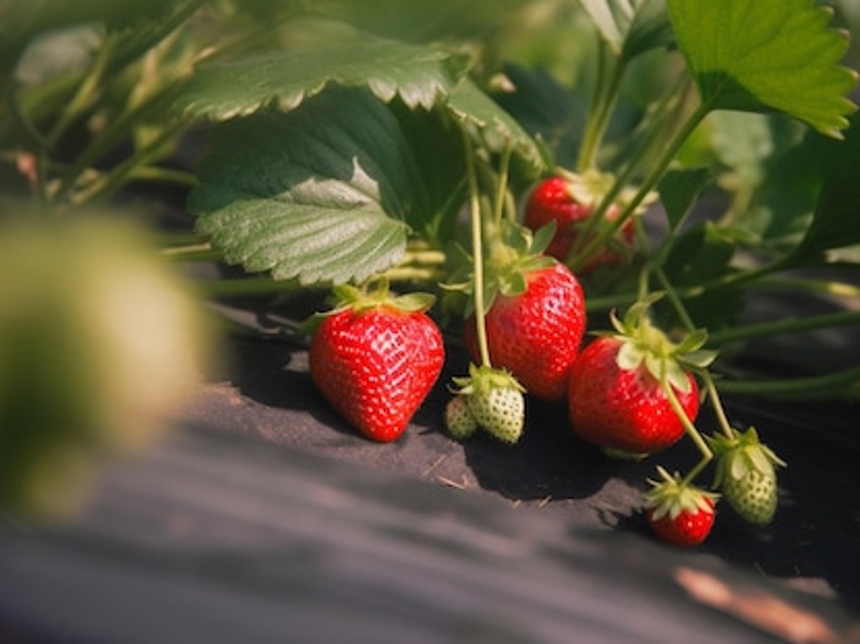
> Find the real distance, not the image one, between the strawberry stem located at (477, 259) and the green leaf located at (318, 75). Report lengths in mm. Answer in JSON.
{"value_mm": 70}
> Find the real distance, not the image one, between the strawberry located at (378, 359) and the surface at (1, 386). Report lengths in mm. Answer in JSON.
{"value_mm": 223}
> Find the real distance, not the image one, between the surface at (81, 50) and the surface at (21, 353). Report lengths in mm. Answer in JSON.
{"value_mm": 386}
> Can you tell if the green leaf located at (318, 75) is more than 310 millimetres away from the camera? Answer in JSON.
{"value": true}
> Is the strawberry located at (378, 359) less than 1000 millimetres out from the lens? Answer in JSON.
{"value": true}
